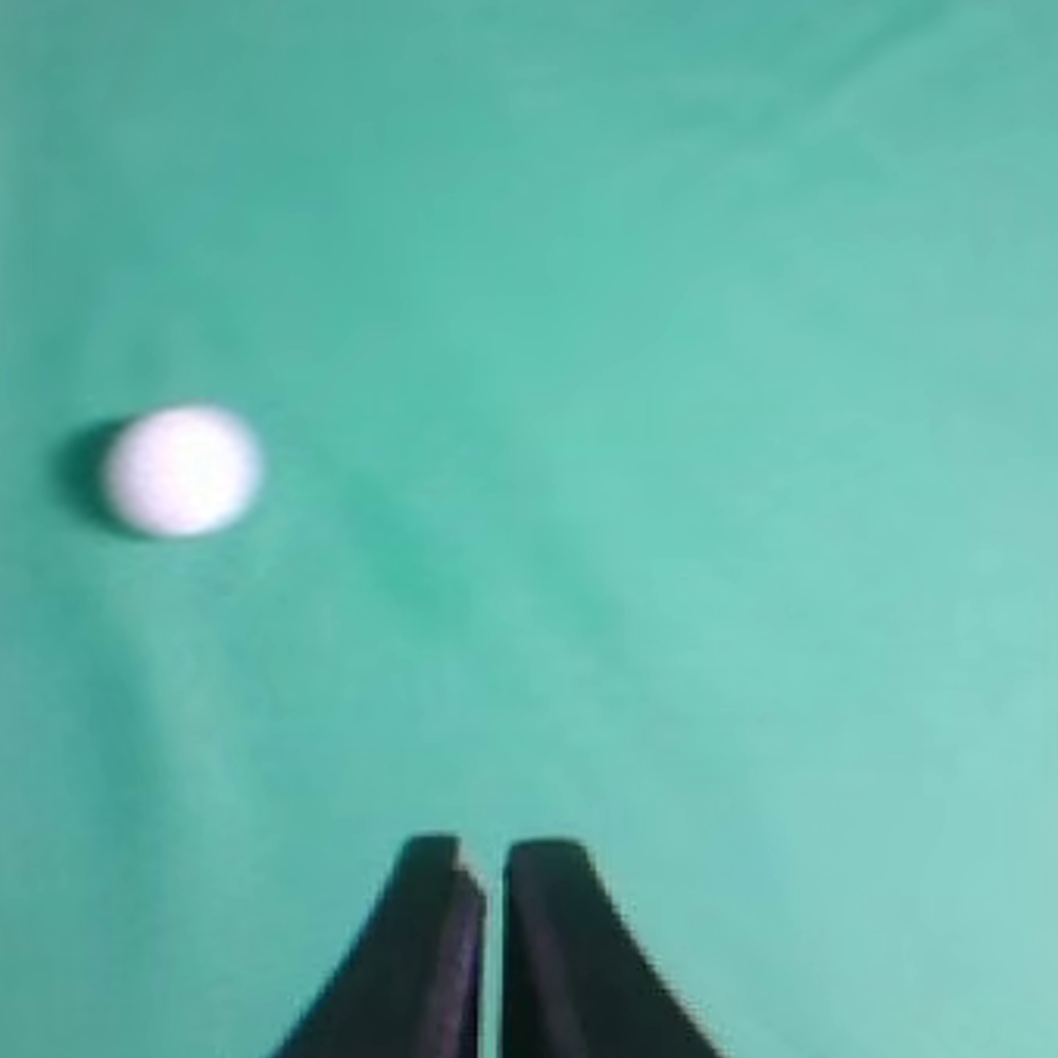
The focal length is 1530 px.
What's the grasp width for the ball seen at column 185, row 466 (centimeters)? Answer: 5.0
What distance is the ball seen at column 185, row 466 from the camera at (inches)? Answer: 18.5
